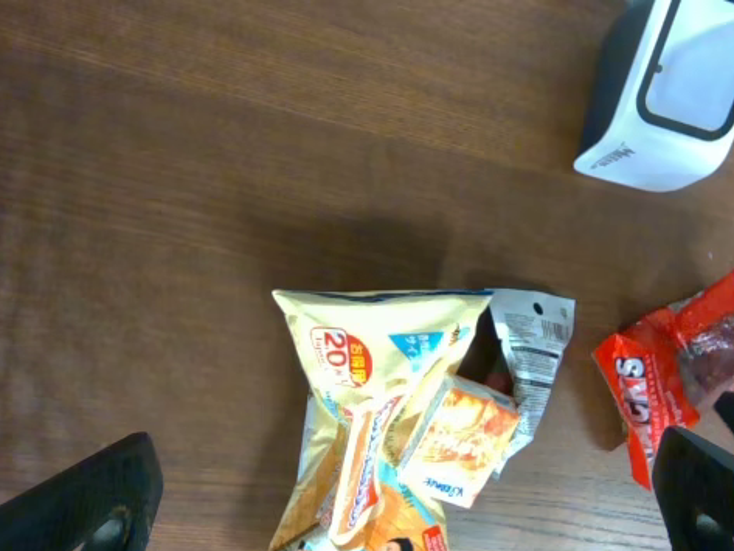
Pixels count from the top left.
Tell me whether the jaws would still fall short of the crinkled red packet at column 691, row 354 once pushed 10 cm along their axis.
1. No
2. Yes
2

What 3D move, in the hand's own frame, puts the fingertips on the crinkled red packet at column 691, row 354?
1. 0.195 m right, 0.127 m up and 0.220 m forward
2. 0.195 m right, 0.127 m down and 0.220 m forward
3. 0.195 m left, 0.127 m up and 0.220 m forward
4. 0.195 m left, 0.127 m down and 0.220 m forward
2

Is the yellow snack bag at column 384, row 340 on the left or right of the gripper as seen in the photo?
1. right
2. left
2

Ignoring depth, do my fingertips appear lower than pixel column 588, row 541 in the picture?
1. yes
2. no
2

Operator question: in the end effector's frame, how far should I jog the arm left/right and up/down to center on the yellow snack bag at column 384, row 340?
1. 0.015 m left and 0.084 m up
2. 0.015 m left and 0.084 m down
2

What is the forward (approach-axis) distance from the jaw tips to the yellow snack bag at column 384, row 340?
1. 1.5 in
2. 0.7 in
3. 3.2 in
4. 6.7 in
4

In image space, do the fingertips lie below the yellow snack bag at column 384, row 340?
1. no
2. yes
2

